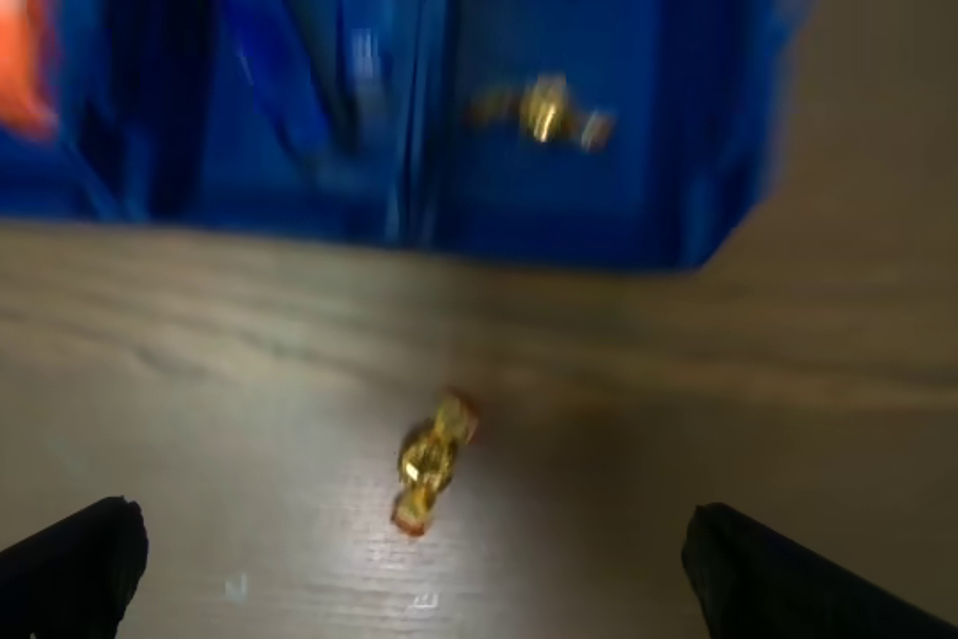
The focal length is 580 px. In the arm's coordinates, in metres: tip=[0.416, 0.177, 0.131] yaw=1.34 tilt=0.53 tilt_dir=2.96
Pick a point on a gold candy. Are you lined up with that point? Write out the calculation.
Gold candy: pixel (442, 435)
Going straight down, the gripper lands at: (432, 413)
Error right in the picture ≈ 0.004 m
Error up in the picture ≈ -0.008 m
Picture right, in the arm's axes = (cos(yaw), sin(yaw)) = (cos(1.34), sin(1.34)) = (0.229, 0.973)
Picture up, in the arm's axes = (-sin(yaw), cos(yaw)) = (-0.973, 0.229)
Move = error right × picture right + error up × picture up = 0.004 × (0.229, 0.973) + (-0.008) × (-0.973, 0.229) = (0.009, 0.002) m
New position = tip + move = (0.416, 0.177) + (0.009, 0.002) = (0.425, 0.179) m
Length of the move = √(0.009² + 0.002²) = 0.009 m
Lined up (within 0.02 m)? 0.009 < 0.02, so yes
